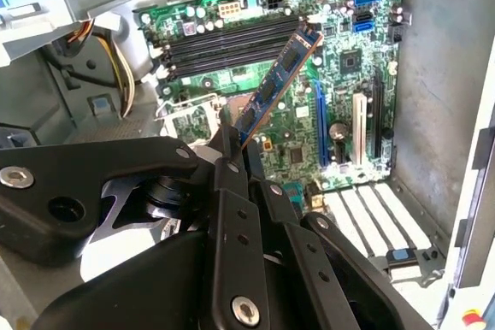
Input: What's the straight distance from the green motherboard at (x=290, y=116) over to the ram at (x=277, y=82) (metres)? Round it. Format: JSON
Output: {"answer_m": 0.23}
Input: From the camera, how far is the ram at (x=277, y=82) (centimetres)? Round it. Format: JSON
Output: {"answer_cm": 15}
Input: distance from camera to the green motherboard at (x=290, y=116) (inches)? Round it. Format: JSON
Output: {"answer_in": 15}
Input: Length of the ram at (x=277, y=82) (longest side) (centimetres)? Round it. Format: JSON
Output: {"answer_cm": 5}
